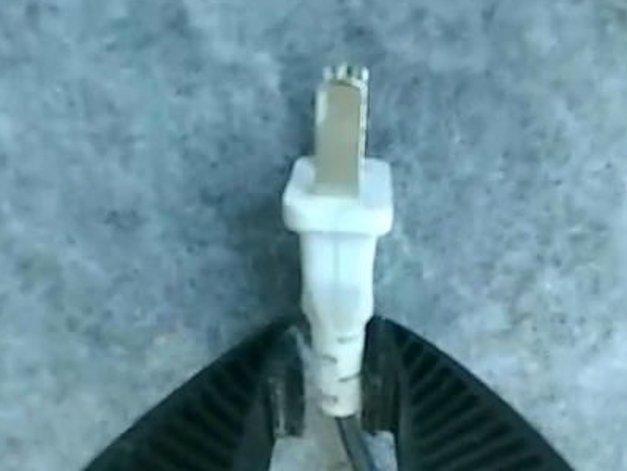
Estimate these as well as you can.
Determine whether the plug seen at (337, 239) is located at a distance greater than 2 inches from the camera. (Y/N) Y
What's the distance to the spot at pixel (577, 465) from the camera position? 5.2 inches
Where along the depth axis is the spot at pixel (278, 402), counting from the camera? 4.5 inches
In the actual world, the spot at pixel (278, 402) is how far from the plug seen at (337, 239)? 1.1 inches
